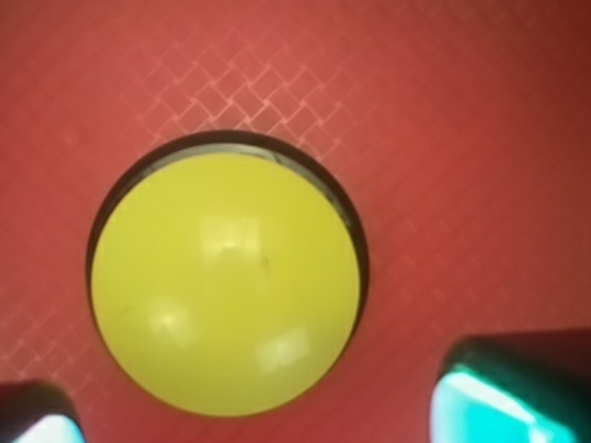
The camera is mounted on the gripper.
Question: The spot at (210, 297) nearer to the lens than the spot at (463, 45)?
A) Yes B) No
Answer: A

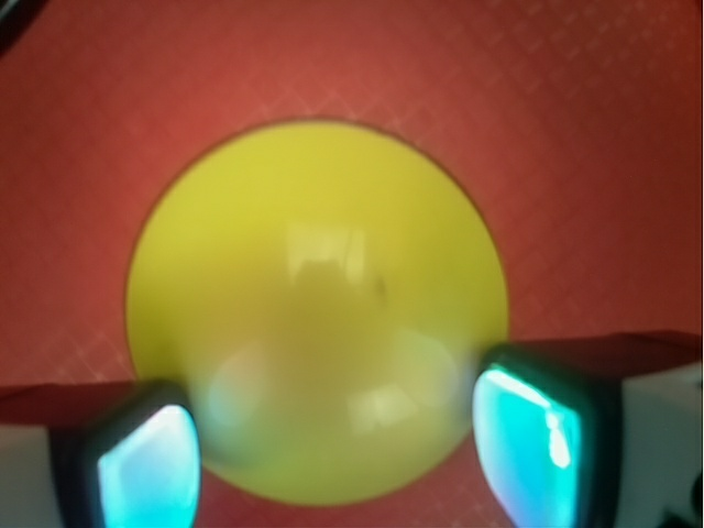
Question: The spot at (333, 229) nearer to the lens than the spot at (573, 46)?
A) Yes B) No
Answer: A

